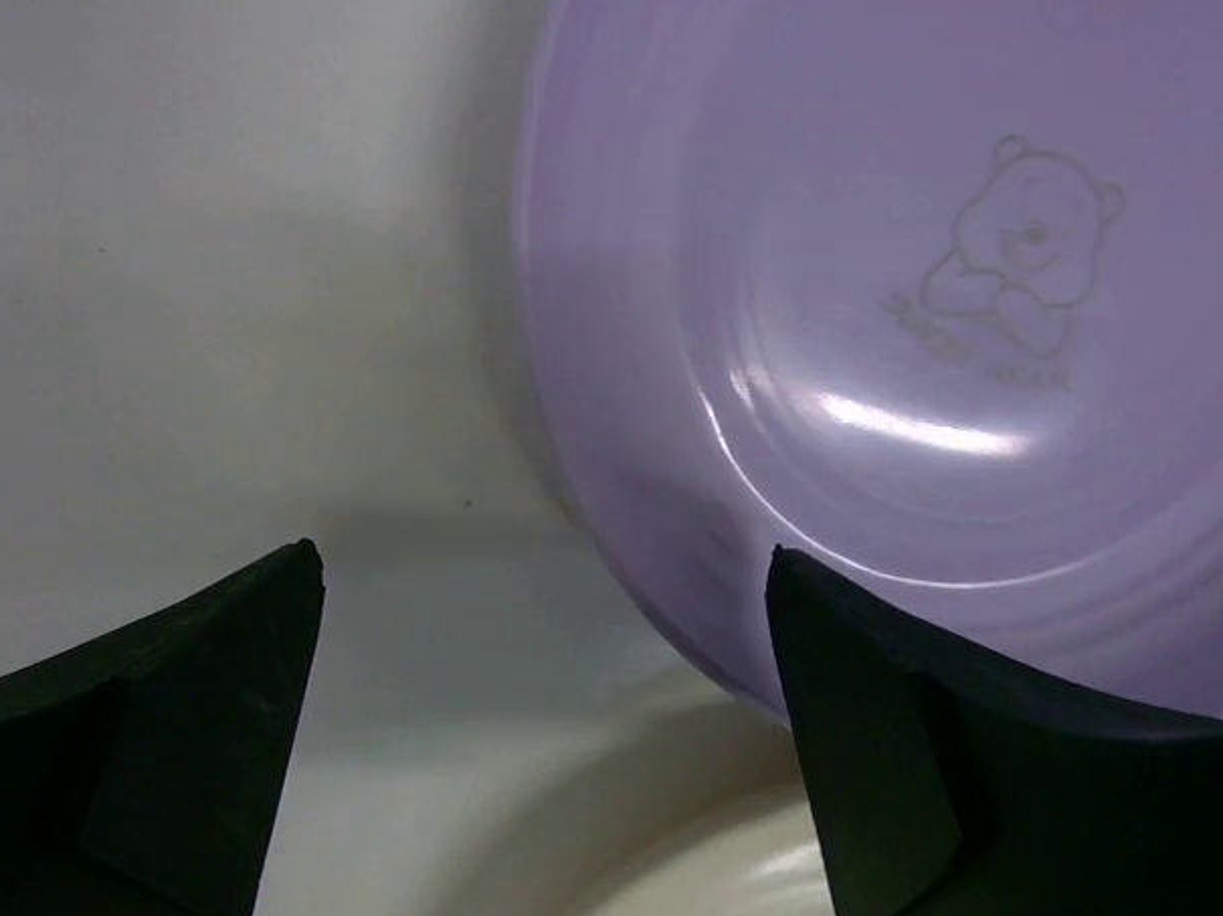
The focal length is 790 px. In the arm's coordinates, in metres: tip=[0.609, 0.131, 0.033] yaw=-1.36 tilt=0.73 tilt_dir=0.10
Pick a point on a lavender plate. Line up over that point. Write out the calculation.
Lavender plate: at (870, 247)
Spot straight below the gripper: (545, 554)
Error right in the image ≈ 0.062 m
Error up in the image ≈ 0.058 m
Image right, in the arm's axes = (cos(yaw), sin(yaw)) = (cos(-1.36), sin(-1.36)) = (0.209, -0.978)
Image up, in the arm's axes = (-sin(yaw), cos(yaw)) = (0.978, 0.209)
Move = error right × image right + error up × image up = 0.062 × (0.209, -0.978) + 0.058 × (0.978, 0.209) = (0.070, -0.049) m
New position = tip + move = (0.609, 0.131) + (0.070, -0.049) = (0.679, 0.082) m
Length of the move = √(0.070² + (-0.049)²) = 0.085 m
Lined up already (within 0.02 m)? 0.085 ≥ 0.02, so no
